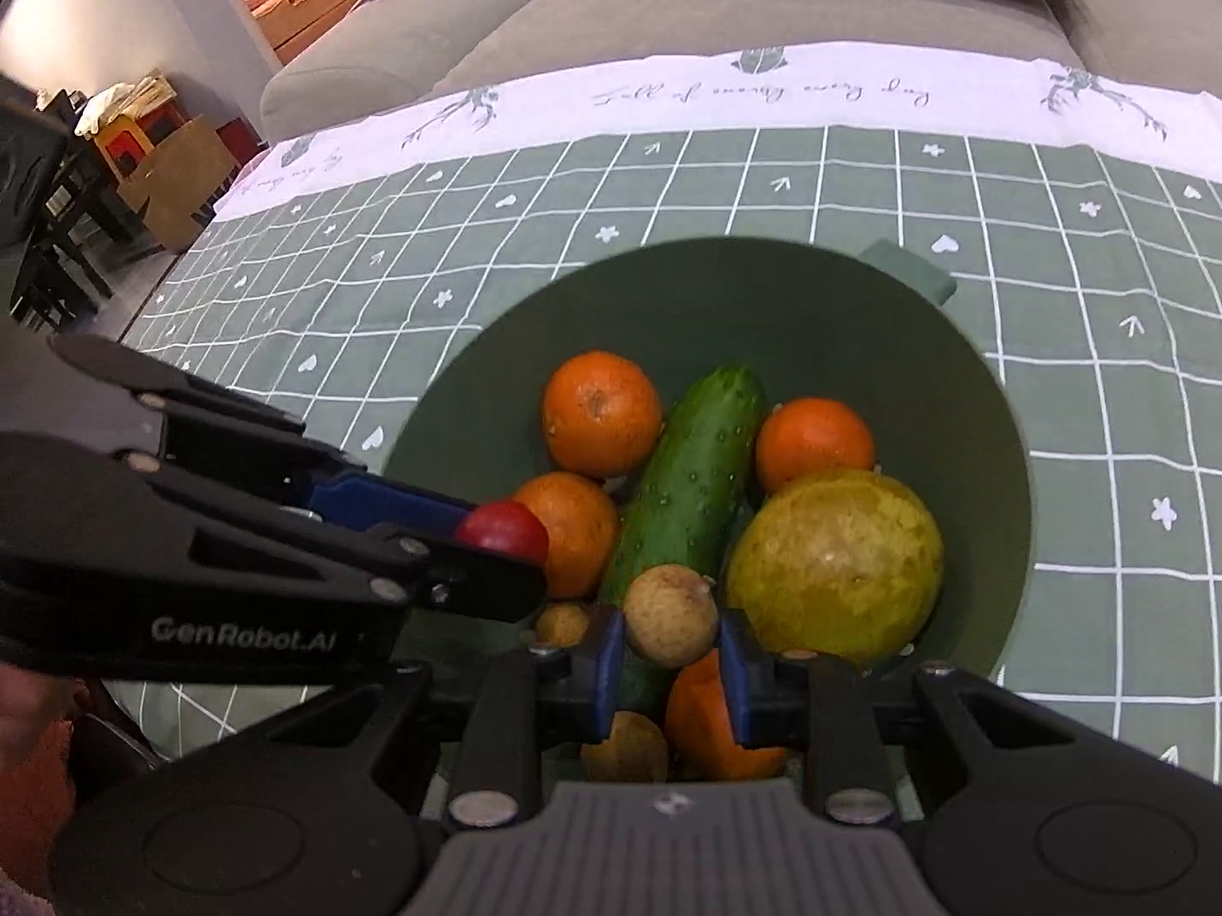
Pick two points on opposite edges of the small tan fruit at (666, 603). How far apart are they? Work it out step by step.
Real size: about 2.5 cm
Edge pixels: (657, 566), (683, 669)
Apparent size = sqrt((683 - 657)^2 + (669 - 566)^2) = 106 px
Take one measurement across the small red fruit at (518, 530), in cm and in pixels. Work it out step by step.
Real size: about 2.4 cm
Edge pixels: (466, 515), (549, 540)
Apparent size = sqrt((549 - 466)^2 + (540 - 515)^2) = 87 px
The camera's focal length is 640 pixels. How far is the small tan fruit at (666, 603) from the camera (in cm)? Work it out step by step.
Depth = focal length * real size / apparent size = 640 * 2.5 / 106 = 15.1 cm
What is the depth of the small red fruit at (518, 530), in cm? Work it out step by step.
Depth = focal length * real size / apparent size = 640 * 2.4 / 87 = 17.7 cm
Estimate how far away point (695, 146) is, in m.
0.39
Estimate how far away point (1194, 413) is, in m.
0.21
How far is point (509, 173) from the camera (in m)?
0.42
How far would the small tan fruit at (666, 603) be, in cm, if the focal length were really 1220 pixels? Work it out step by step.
Depth = focal length * real size / apparent size = 1220 * 2.5 / 106 = 28.8 cm
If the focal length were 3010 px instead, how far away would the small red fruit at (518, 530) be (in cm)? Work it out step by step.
Depth = focal length * real size / apparent size = 3010 * 2.4 / 87 = 83.0 cm
